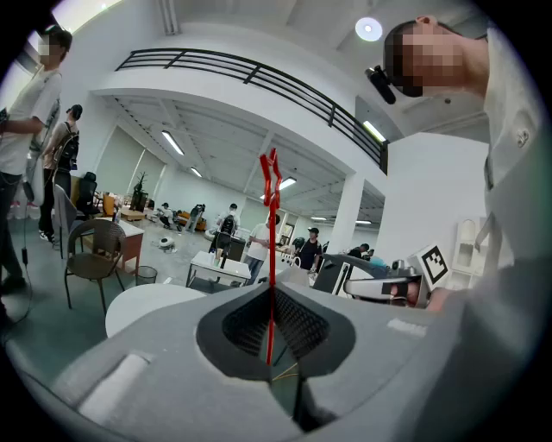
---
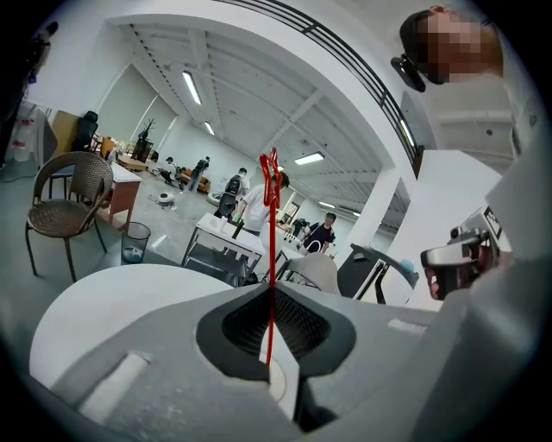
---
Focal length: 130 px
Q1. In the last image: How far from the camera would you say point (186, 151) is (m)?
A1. 4.18 meters from the camera.

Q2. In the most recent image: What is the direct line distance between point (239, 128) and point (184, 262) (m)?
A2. Around 4.44 meters.

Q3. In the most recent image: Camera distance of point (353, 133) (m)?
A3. Its depth is about 1.74 meters.

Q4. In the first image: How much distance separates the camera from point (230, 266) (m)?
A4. Roughly 1.57 meters.

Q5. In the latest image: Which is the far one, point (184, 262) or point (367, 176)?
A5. Point (367, 176) is further.

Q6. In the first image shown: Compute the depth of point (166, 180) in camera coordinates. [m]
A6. About 4.46 meters from the camera.

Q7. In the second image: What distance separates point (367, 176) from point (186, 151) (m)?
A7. Looks like 6.06 meters.

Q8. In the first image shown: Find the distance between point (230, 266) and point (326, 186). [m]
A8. Estimated: 3.03 meters.

